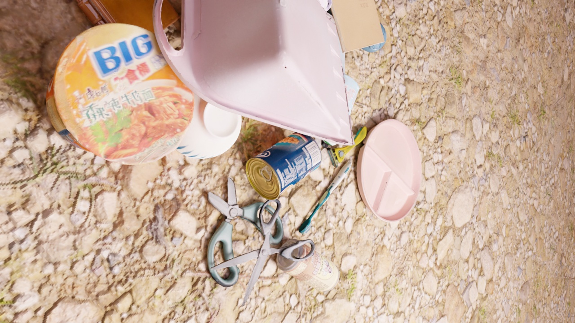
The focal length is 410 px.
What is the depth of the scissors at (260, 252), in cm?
64.8
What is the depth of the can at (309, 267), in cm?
72.9
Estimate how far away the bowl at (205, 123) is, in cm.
59.0
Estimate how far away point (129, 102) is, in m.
0.42
